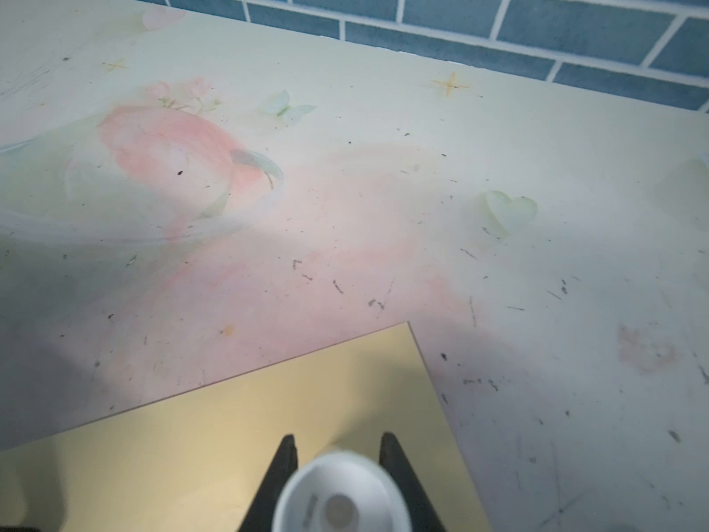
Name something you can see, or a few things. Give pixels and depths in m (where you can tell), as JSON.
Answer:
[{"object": "round tube", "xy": [340, 498]}, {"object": "envelope", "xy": [225, 451], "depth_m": 0.137}]

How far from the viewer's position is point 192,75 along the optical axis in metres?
0.29

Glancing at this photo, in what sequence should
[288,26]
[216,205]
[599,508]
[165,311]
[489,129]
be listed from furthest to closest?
[288,26], [489,129], [216,205], [165,311], [599,508]

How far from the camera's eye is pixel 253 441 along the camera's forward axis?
13.9 centimetres

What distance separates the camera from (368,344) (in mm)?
165

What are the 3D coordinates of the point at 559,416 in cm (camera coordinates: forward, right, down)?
(15.1, 10.0, 6.9)

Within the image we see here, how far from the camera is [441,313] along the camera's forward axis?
175 millimetres

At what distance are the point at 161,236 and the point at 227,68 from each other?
18.9cm

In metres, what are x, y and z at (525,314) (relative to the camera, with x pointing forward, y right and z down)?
(0.176, 0.096, 0.026)

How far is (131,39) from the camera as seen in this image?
0.32m

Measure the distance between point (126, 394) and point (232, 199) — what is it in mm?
130

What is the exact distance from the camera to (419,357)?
0.532 feet

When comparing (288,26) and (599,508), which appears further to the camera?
(288,26)

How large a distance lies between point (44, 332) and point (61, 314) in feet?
0.04

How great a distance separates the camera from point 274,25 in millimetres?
364

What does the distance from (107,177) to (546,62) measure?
39.3cm

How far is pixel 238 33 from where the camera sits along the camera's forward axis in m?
0.33

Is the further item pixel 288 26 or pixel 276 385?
pixel 288 26
